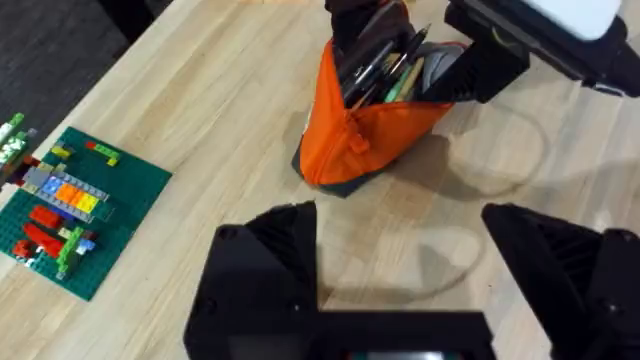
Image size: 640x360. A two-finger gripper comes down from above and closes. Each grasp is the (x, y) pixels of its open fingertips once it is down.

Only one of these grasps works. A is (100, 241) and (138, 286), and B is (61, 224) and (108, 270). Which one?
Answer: B

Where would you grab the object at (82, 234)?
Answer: [[65, 225], [100, 269]]

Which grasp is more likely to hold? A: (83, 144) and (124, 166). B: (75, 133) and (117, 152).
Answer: A

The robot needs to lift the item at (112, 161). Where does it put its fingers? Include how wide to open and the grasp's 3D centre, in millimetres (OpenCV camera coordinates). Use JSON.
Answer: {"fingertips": [[97, 163], [113, 142]], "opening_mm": 32, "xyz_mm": [-259, -37, 445]}

